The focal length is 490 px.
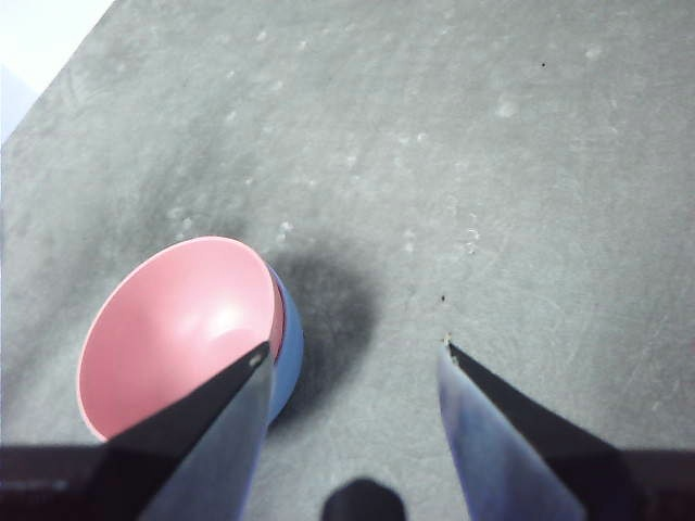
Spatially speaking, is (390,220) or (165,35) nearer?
(390,220)

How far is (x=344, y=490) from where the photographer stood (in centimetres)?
32.5

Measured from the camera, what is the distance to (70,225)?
1.943ft

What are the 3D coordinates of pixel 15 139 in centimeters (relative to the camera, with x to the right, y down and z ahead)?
(-53.1, -18.7, 76.5)

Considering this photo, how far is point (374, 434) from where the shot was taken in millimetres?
335

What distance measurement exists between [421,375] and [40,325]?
1.377ft

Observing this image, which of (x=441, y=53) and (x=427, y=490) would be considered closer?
(x=427, y=490)

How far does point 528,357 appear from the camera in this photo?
0.321 meters

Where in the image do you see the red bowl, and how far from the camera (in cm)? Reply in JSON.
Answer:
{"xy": [175, 330], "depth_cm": 39.3}

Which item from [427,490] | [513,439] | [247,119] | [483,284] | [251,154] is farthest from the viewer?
[247,119]

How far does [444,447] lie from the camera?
0.315 meters

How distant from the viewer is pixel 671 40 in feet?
1.313

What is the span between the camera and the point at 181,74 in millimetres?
673

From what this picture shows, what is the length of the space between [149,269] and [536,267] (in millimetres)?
284

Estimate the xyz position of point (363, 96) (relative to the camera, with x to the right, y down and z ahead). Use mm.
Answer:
(7, -170, 511)

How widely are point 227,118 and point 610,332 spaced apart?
46.7cm

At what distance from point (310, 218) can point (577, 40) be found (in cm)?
28.7

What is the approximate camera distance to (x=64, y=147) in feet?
2.277
